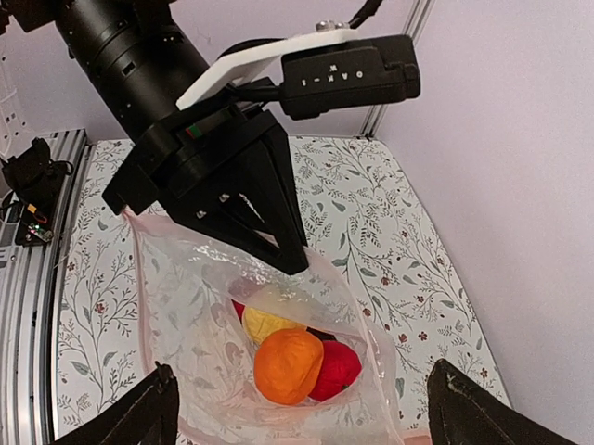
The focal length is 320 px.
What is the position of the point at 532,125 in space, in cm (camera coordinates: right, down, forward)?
(37.7, -15.3, 39.9)

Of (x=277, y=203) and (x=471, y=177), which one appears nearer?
(x=277, y=203)

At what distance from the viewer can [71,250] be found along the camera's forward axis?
0.425 meters

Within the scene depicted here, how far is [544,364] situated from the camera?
38.0 cm

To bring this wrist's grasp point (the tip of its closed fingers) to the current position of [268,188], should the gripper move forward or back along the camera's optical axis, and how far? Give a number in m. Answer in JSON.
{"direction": "forward", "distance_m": 0.053}

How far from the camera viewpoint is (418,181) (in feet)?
2.271

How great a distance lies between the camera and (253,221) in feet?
0.596

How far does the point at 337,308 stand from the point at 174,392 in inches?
4.48

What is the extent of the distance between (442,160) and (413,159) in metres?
0.096

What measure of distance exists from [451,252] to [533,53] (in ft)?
1.377

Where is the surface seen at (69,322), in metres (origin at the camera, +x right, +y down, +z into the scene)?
(-0.332, 0.147, 0.358)

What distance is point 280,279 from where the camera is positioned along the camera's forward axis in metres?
0.187

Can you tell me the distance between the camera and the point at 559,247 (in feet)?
1.218

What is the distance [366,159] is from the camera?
73.5cm

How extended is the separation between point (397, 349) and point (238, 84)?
1.485ft

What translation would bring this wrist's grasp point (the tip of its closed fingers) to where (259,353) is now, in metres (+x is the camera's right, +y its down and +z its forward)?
(-0.038, 0.071, 0.181)

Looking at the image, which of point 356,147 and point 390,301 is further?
point 356,147

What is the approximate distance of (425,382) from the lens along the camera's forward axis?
1.394 feet

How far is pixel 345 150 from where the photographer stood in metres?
0.740

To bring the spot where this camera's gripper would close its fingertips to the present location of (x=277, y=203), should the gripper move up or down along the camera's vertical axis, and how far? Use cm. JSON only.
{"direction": "up", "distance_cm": 6.0}

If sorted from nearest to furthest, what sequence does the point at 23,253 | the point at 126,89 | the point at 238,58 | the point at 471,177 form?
the point at 238,58 → the point at 126,89 → the point at 23,253 → the point at 471,177

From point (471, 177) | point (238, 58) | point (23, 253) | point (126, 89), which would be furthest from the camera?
point (471, 177)

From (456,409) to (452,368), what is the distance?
13 mm

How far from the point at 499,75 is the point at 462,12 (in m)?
0.167

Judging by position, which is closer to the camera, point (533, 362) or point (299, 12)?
point (533, 362)

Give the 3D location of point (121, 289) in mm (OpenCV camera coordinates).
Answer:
(-265, 103, 414)

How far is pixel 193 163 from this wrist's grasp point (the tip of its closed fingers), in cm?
8.5
